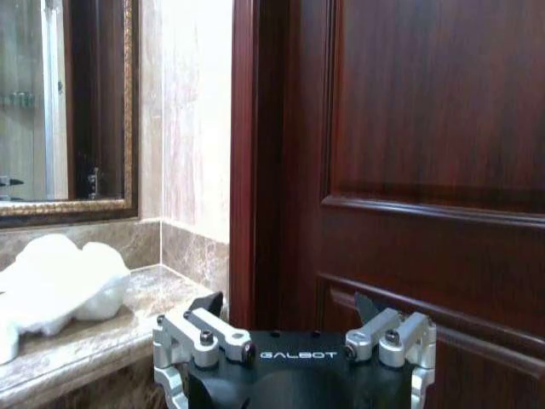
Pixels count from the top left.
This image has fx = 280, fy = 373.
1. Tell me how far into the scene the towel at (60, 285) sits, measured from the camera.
The distance from the camera to the towel at (60, 285) is 545 mm.
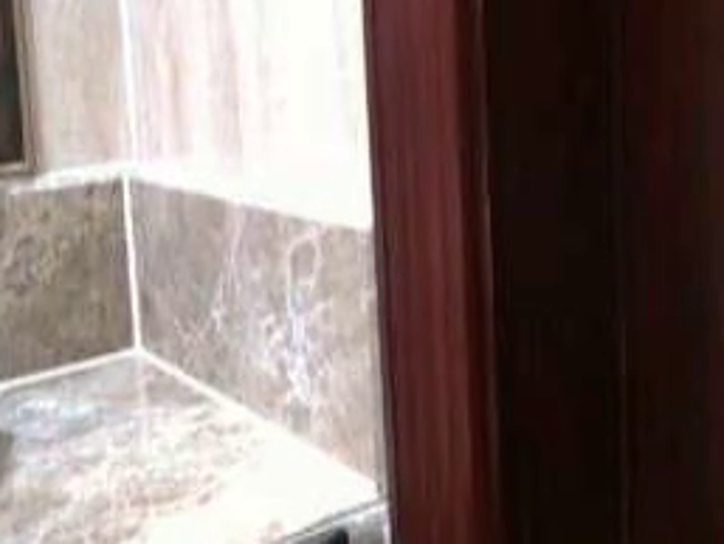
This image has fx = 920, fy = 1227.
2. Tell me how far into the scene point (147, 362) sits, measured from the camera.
The distance from the camera to point (147, 362) is 812 mm.
